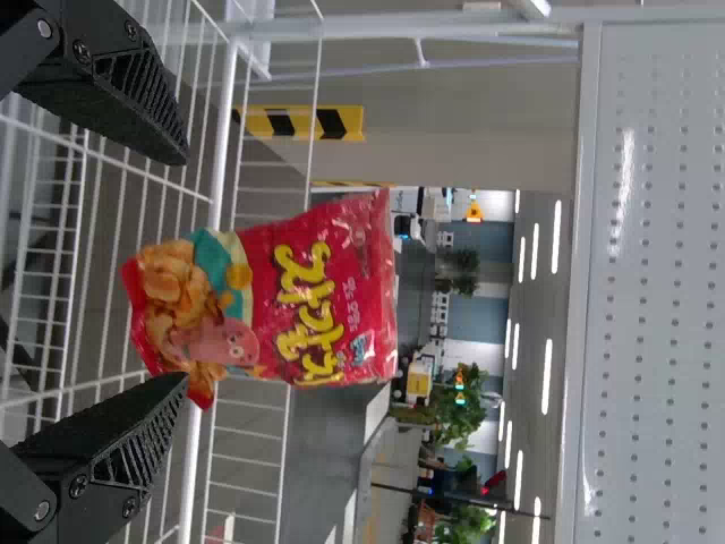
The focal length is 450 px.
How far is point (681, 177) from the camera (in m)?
0.367
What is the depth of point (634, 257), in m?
0.369
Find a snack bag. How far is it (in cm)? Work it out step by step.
Position in the image: (286, 300)
Opposite edges: (131, 323), (393, 283)
Size in pixels = sqrt((393 - 131)^2 + (323 - 283)^2) = 265 px
Actual size: about 21.7 cm
Distance from the camera = focal length * actual size / size in pixels = 450 * 21.7 / 265 = 36.8 cm
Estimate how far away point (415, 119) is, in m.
1.466
